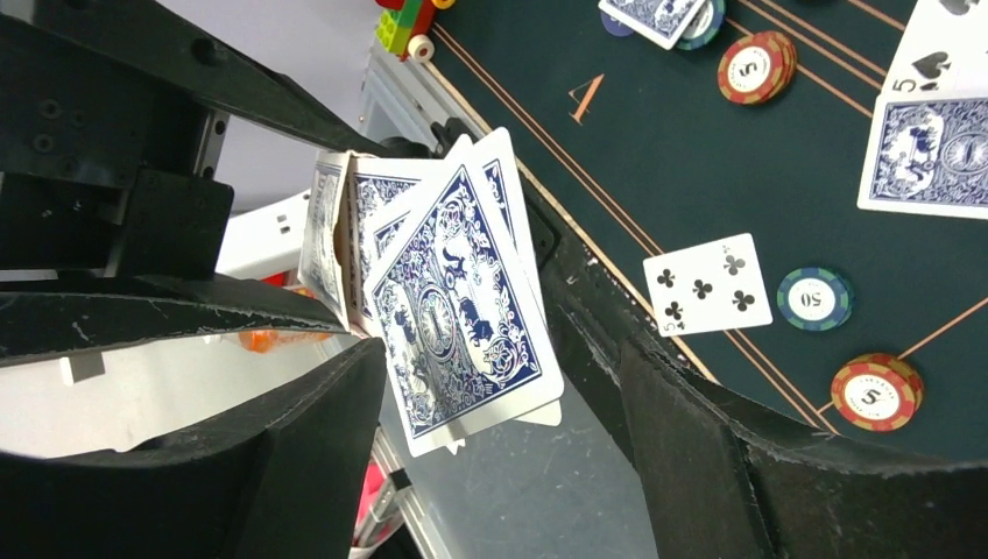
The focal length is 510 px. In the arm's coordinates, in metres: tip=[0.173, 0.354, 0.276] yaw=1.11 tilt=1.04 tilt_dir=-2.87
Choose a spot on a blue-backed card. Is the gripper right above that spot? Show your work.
Blue-backed card: pixel (474, 373)
Going straight down, the gripper lands at: (496, 375)
Offset right in the picture ≈ 0.012 m (as if seen from straight overhead; perspective puts the point's pixel left of the landing spot)
Offset up in the picture ≈ 0.007 m
Picture right, in the arm's axes = (cos(yaw), sin(yaw)) = (cos(1.11), sin(1.11)) = (0.445, 0.896)
Picture up, in the arm's axes = (-sin(yaw), cos(yaw)) = (-0.896, 0.445)
Move = offset right × picture right + offset up × picture up = 0.012 × (0.445, 0.896) + 0.007 × (-0.896, 0.445) = (-0.001, 0.014) m
New position = tip + move = (0.173, 0.354) + (-0.001, 0.014) = (0.172, 0.368) m
Length of the move = √((-0.001)² + 0.014²) = 0.014 m
Lined up (within 0.02 m)? 0.014 < 0.02, so yes
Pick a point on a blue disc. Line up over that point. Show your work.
Blue disc: pixel (619, 29)
Going straight down, the gripper lands at: (496, 375)
Offset right in the picture ≈ -0.138 m (as if seen from straight overhead; perspective puts the point's pixel right of the landing spot)
Offset up in the picture ≈ 0.194 m
Picture right, in the arm's axes = (cos(yaw), sin(yaw)) = (cos(1.11), sin(1.11)) = (0.445, 0.896)
Picture up, in the arm's axes = (-sin(yaw), cos(yaw)) = (-0.896, 0.445)
Move = offset right × picture right + offset up × picture up = -0.138 × (0.445, 0.896) + 0.194 × (-0.896, 0.445) = (-0.235, -0.037) m
New position = tip + move = (0.173, 0.354) + (-0.235, -0.037) = (-0.062, 0.317) m
Length of the move = √((-0.235)² + (-0.037)²) = 0.238 m
Lined up before moving (within 0.02 m)? 0.238 ≥ 0.02, so no
